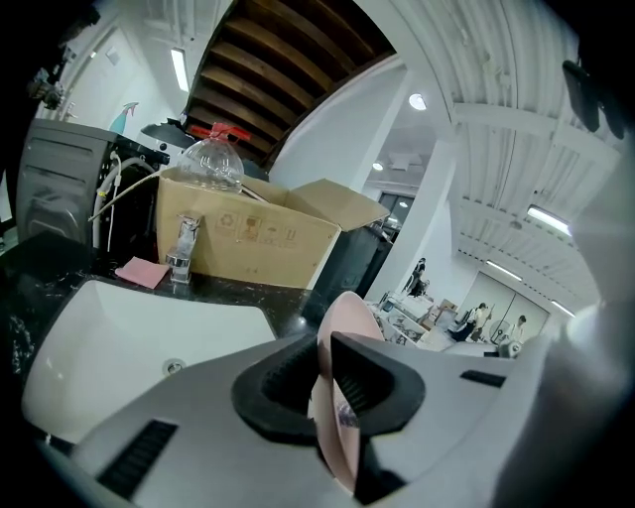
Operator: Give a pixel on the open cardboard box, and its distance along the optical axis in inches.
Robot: (248, 238), 15.3 inches
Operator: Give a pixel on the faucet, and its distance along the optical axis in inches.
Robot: (183, 250), 10.5 inches
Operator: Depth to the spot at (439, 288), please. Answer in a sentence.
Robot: It's 174.2 inches away.
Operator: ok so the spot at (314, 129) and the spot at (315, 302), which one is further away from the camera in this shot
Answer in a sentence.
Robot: The spot at (314, 129), it's more distant.
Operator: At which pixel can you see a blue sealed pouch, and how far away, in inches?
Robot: I don't see a blue sealed pouch.
